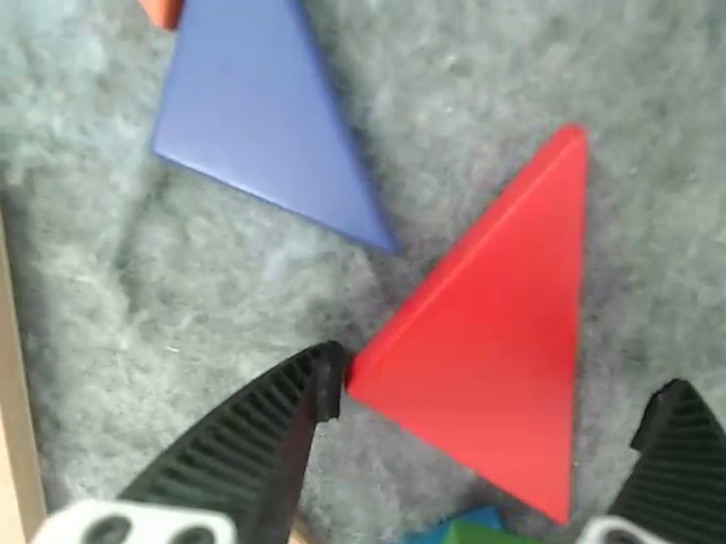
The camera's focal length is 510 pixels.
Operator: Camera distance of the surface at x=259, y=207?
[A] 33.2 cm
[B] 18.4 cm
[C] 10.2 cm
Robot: C
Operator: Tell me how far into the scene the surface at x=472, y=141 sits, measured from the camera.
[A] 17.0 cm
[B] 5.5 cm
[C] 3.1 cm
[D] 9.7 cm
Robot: D
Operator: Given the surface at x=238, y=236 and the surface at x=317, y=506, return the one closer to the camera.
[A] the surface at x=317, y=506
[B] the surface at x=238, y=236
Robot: B
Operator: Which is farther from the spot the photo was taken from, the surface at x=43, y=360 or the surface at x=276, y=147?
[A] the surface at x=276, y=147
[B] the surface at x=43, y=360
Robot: B
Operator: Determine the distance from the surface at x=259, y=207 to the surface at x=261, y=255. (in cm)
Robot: 1.0 cm
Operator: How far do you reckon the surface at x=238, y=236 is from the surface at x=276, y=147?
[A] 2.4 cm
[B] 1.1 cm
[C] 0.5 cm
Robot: A
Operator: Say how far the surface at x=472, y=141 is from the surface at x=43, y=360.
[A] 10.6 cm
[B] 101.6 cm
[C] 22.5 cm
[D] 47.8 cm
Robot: A
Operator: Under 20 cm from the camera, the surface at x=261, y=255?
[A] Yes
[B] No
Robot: A
